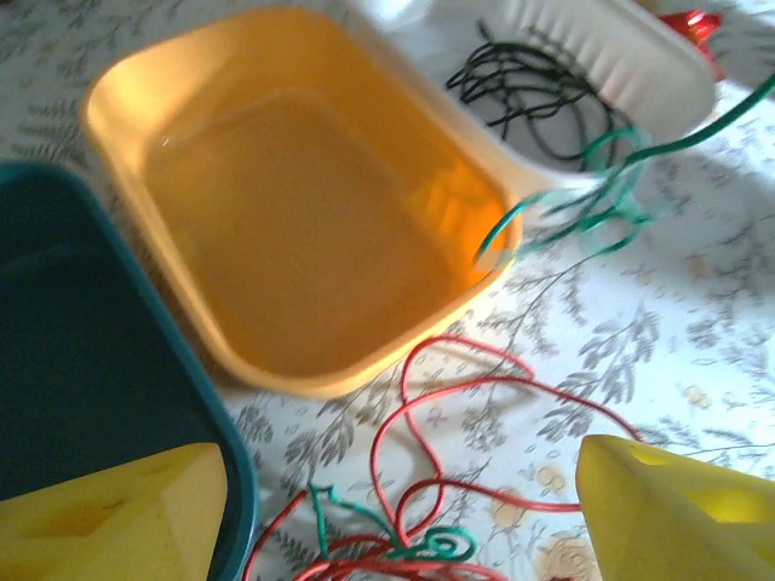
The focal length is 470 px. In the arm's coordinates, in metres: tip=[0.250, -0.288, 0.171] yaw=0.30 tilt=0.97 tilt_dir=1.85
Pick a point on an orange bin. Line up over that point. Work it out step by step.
Orange bin: pixel (313, 214)
Where the gripper would land: (388, 519)
Gap right in the image ≈ -0.049 m
Gap up in the image ≈ 0.177 m
Image right, in the arm's axes = (cos(yaw), sin(yaw)) = (cos(0.30), sin(0.30)) = (0.955, 0.296)
Image up, in the arm's axes = (-sin(yaw), cos(yaw)) = (-0.296, 0.955)
Move = gap right × image right + gap up × image up = -0.049 × (0.955, 0.296) + 0.177 × (-0.296, 0.955) = (-0.099, 0.155) m
New position = tip + move = (0.250, -0.288) + (-0.099, 0.155) = (0.151, -0.133) m
Length of the move = √((-0.099)² + 0.155²) = 0.184 m
Lined up before the move (within 0.02 m)? 0.184 ≥ 0.02, so no
